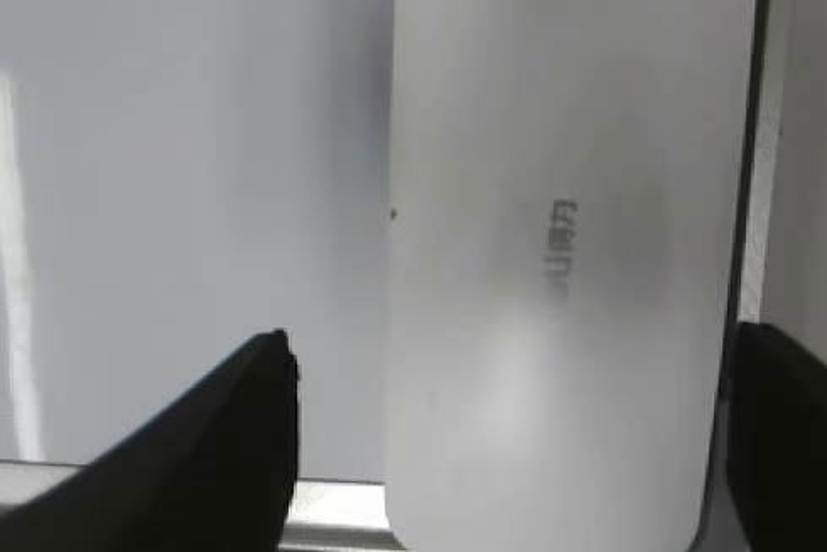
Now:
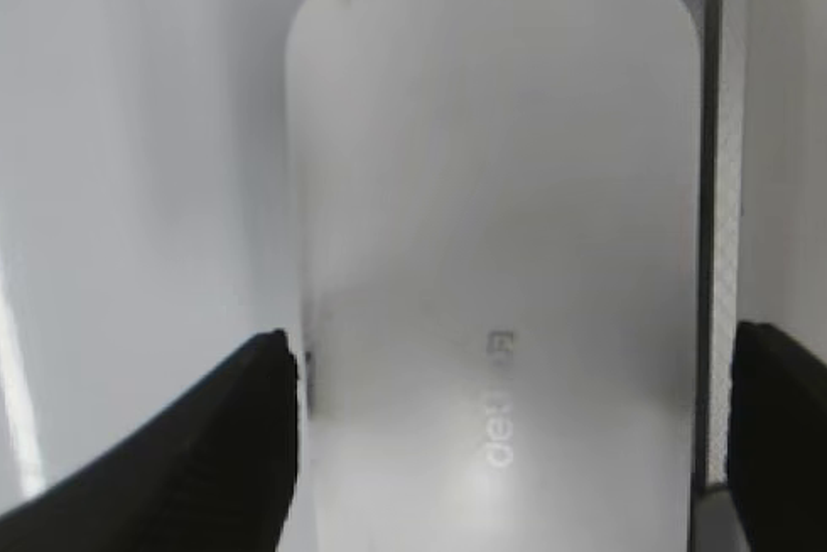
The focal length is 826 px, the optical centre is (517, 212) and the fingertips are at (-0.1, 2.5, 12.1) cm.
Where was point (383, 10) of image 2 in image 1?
out of view
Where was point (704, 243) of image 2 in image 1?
[743, 189]
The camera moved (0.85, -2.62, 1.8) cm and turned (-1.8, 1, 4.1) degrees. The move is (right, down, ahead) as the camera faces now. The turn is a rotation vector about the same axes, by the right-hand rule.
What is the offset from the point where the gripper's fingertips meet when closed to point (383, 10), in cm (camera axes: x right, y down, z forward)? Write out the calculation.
Match in image 1: out of view, so can't triangulate
Depth by eye: about 12.8 cm
Right of the camera = (x - centre x) * depth / focal length = (383 - 517) * 12.8 / 826 = -2.1 cm
Down from the camera = (y - centre y) * depth / focal length = (10 - 212) * 12.8 / 826 = -3.1 cm
From the fingertips = (right, down, depth) - fingertips = (-2.1, -3.1, 12.8) - (-0.1, 2.5, 12.1) = (-2.0, -5.6, 0.7) cm
If I closed now, would that point be between the fingertips? no
